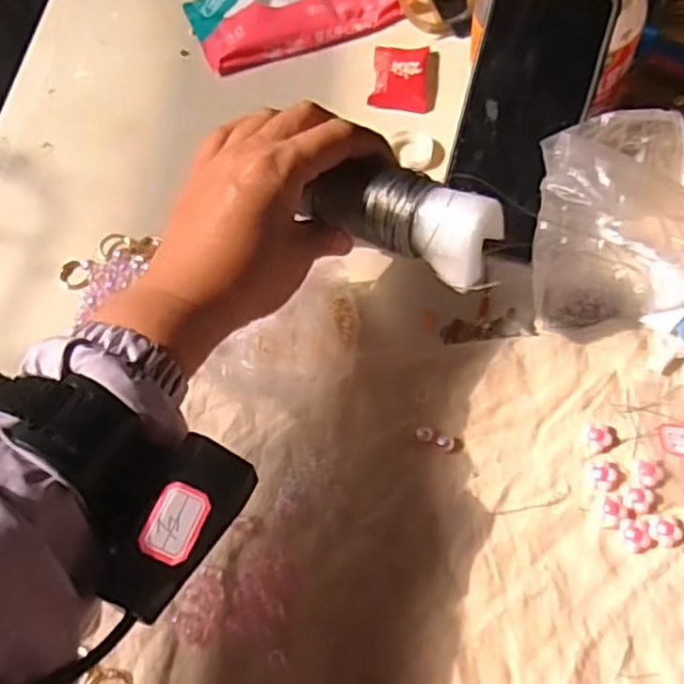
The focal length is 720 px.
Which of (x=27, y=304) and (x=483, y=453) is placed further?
(x=27, y=304)

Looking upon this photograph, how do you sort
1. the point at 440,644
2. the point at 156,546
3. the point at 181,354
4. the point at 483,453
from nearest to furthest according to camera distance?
the point at 156,546, the point at 181,354, the point at 440,644, the point at 483,453

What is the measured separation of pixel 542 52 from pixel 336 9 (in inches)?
8.82

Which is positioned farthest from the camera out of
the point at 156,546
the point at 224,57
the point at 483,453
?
the point at 224,57

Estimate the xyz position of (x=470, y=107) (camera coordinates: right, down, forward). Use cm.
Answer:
(8.0, -14.6, 44.7)

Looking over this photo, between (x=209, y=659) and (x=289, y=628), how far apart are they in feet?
0.131

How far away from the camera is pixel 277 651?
344 mm

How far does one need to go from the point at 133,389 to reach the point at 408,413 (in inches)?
6.89

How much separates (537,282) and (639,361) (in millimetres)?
72

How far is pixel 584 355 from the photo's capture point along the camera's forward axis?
41.6 cm

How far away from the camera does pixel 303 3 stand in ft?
1.940

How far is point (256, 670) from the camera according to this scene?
1.116ft

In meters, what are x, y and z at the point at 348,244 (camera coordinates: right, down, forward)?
(0.004, -0.054, 0.400)

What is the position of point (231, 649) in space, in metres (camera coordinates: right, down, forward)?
(-0.052, 0.145, 0.345)

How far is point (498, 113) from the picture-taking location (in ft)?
1.453

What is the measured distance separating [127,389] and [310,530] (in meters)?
0.141

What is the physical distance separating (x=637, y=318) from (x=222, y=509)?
0.268 m

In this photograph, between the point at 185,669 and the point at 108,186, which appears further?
the point at 108,186

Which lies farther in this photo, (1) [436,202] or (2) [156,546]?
(1) [436,202]

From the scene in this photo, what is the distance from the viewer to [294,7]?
1.938ft

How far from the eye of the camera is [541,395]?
40.6 centimetres

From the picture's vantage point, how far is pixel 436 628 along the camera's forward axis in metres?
0.348

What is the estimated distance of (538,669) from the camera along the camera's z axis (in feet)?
1.096
